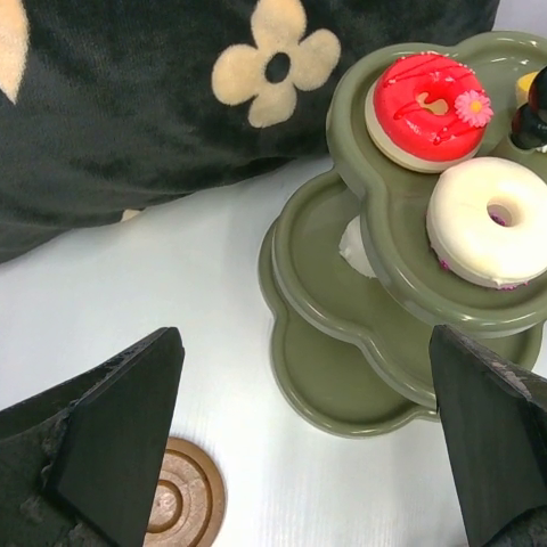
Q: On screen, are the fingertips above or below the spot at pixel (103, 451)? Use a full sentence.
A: The fingertips appear above the spot at pixel (103, 451) in the image.
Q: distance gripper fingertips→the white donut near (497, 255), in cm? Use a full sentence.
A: From the end effector fingertips to the white donut near (497, 255) it is 12.4cm.
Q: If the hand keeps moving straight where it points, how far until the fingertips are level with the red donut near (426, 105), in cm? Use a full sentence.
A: Along where the gripper points, the separation between its tips and the red donut near (426, 105) is 16.4cm.
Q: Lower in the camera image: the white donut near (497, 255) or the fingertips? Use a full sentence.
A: The fingertips are lower in the camera image.
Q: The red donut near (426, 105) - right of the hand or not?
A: Yes
